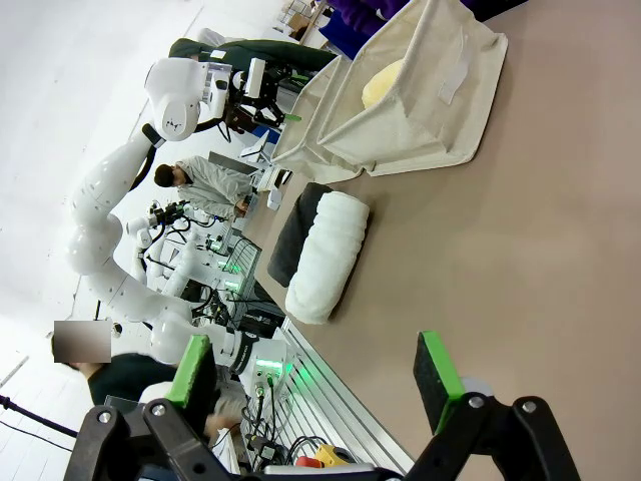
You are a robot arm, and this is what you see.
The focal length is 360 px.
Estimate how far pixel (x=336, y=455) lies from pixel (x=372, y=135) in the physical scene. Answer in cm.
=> approx. 54.7cm
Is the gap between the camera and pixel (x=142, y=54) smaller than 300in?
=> yes
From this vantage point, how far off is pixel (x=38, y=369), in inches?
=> approx. 119.9in
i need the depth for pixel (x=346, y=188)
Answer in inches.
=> approx. 29.1in
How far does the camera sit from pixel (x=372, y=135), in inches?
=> approx. 18.2in
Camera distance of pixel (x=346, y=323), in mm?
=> approx. 533mm
